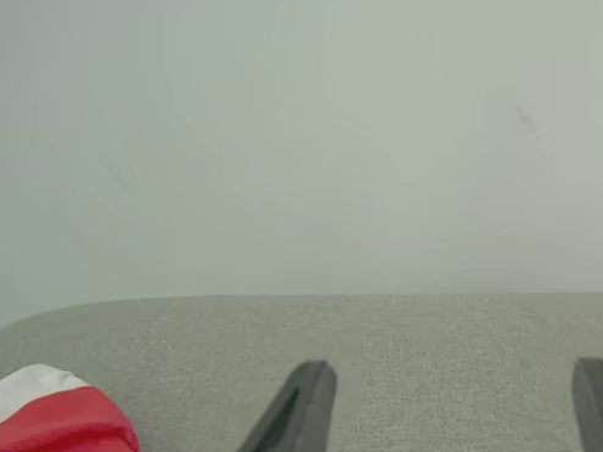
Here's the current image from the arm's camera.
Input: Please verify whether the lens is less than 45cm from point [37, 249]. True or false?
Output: False
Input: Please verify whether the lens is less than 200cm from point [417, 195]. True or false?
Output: True
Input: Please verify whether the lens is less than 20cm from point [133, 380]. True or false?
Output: False
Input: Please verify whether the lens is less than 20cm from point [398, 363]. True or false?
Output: False
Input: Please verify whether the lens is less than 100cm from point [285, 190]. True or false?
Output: True
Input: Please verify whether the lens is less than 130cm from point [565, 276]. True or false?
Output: True
